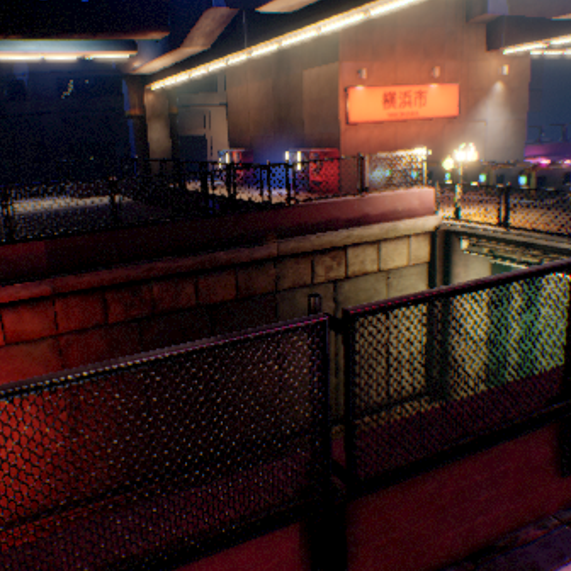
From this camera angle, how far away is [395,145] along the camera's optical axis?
2693cm

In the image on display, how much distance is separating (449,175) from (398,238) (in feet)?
24.8

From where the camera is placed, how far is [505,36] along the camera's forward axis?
27.3m

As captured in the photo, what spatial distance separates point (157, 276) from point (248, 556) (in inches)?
423

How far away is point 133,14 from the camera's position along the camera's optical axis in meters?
22.6

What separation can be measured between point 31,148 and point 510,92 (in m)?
34.0

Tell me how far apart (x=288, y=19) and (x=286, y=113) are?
10654 mm

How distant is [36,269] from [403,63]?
2060 centimetres

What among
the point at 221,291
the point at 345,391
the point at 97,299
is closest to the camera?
the point at 345,391

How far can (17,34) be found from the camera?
2095cm

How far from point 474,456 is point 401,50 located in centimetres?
2528

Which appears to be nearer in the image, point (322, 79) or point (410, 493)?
point (410, 493)

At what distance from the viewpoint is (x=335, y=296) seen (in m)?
16.7

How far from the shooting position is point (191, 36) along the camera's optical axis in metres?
22.0

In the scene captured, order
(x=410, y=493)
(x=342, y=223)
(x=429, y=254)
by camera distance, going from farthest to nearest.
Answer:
(x=429, y=254), (x=342, y=223), (x=410, y=493)

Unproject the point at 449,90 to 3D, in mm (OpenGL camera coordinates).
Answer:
(7936, 9691, -27659)

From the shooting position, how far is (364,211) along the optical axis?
16804 mm

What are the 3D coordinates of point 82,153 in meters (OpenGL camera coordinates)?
(-17.83, 11.58, -45.23)

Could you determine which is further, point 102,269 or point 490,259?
point 490,259

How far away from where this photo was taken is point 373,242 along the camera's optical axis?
17.0 metres

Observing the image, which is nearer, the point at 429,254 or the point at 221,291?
the point at 221,291

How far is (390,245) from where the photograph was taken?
17334 mm

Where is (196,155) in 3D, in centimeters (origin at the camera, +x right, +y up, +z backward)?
(-860, 1242, -5036)
